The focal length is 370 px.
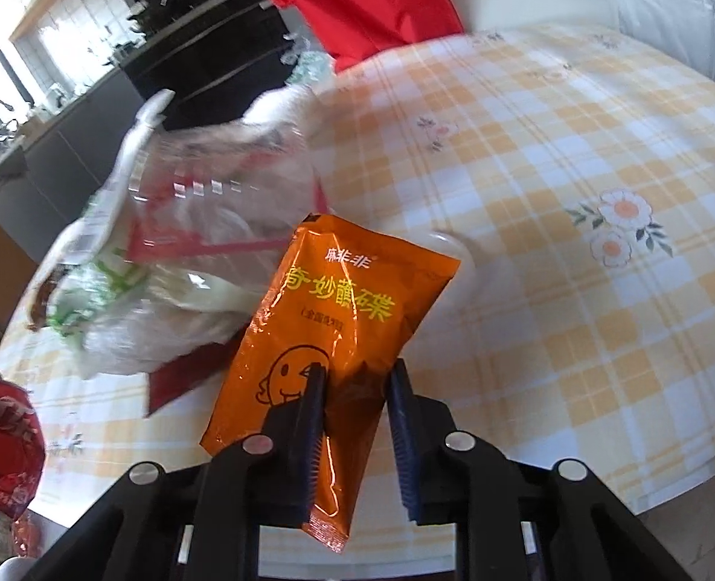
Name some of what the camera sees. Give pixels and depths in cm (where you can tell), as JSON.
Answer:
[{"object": "orange sachet", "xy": [331, 319], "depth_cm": 12.6}, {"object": "clear tray", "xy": [211, 198]}]

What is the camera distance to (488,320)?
18.5 centimetres

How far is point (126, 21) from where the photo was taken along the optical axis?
163.2cm

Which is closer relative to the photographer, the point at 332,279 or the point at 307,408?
the point at 307,408

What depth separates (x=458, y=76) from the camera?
0.377m

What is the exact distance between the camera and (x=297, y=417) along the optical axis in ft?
0.301

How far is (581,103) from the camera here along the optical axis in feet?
0.886

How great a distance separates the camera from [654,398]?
0.410ft

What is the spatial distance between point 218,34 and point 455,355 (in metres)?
2.009

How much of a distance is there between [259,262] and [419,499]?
0.604 ft

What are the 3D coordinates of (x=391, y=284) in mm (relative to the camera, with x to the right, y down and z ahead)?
(11, -2, 123)

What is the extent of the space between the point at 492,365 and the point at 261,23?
6.464 feet

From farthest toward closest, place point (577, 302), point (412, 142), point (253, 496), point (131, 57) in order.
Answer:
1. point (131, 57)
2. point (412, 142)
3. point (577, 302)
4. point (253, 496)

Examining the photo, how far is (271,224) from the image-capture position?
234 millimetres

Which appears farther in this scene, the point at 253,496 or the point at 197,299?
the point at 197,299

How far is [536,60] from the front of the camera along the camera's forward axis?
35.0 centimetres

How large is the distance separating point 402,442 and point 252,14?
2.018 meters

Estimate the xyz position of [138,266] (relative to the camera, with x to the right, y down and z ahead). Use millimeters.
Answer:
(-138, -15, 205)
